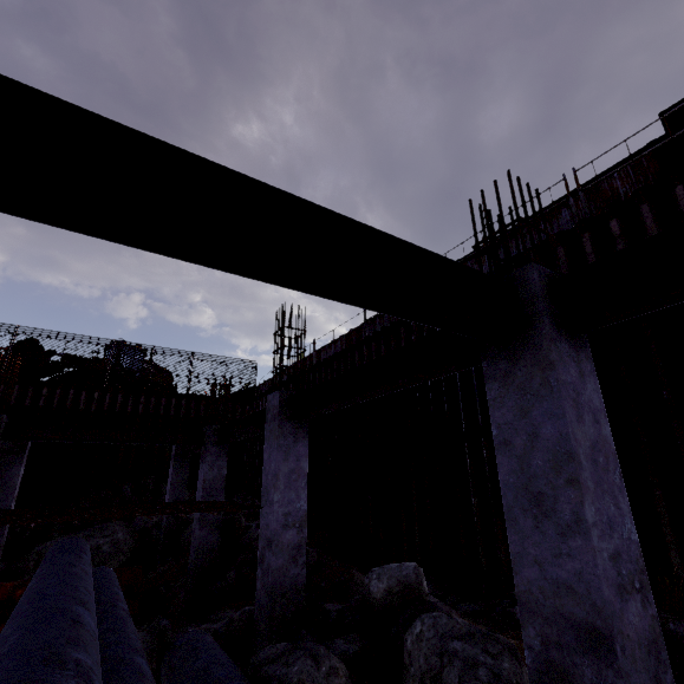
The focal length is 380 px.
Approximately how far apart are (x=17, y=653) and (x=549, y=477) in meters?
3.39

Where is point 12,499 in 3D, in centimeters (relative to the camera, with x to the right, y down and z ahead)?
(-1015, 485, 1202)

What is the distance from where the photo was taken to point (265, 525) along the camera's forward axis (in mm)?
6405

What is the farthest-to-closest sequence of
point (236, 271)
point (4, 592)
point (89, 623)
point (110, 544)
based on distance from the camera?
1. point (110, 544)
2. point (4, 592)
3. point (89, 623)
4. point (236, 271)

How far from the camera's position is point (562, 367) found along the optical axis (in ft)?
8.83

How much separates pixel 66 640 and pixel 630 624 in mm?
3412

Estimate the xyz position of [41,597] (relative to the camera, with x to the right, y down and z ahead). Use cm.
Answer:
(-258, 220, 335)

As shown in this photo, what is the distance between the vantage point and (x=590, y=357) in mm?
2974

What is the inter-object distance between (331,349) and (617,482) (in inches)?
707

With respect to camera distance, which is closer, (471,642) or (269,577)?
(471,642)

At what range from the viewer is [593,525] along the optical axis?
231 centimetres

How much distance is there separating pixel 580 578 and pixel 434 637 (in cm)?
254

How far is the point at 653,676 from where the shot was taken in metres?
2.18

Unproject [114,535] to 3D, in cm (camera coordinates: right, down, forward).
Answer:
(-867, 739, 1471)

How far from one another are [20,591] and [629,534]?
11976mm

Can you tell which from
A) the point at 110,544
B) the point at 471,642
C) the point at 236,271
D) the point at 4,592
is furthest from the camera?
the point at 110,544

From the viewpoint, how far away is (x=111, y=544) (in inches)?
563

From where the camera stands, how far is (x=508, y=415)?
9.47 feet

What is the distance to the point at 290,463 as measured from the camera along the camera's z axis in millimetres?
6599

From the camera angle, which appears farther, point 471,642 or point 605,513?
point 471,642

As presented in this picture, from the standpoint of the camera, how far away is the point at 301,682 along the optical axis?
378 centimetres

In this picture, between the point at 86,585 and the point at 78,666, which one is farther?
the point at 86,585

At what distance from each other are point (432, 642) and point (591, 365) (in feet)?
11.1
